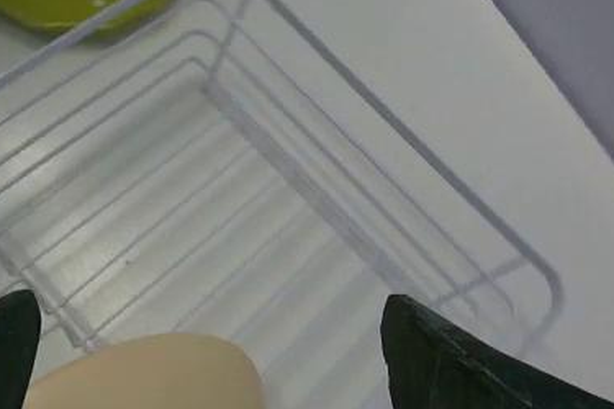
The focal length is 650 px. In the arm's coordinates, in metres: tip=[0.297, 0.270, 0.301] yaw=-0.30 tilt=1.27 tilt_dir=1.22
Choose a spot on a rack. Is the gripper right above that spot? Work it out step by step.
Rack: pixel (169, 179)
Where the gripper would land: (161, 391)
Error right in the picture ≈ 0.007 m
Error up in the picture ≈ 0.170 m
Picture right, in the arm's axes = (cos(yaw), sin(yaw)) = (cos(-0.30), sin(-0.30)) = (0.955, -0.296)
Picture up, in the arm's axes = (-sin(yaw), cos(yaw)) = (0.296, 0.955)
Move = error right × picture right + error up × picture up = 0.007 × (0.955, -0.296) + 0.170 × (0.296, 0.955) = (0.057, 0.160) m
Target = tip + move = (0.297, 0.270) + (0.057, 0.160) = (0.354, 0.430) m
Distance to move = √(0.057² + 0.160²) = 0.170 m
Lined up (within 0.02 m)? 0.170 ≥ 0.02, so no
